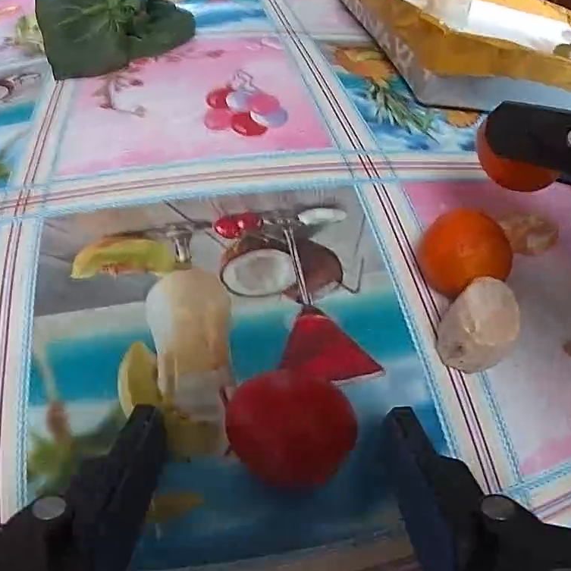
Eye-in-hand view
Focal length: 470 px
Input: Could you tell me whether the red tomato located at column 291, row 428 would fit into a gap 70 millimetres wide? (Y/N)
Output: Y
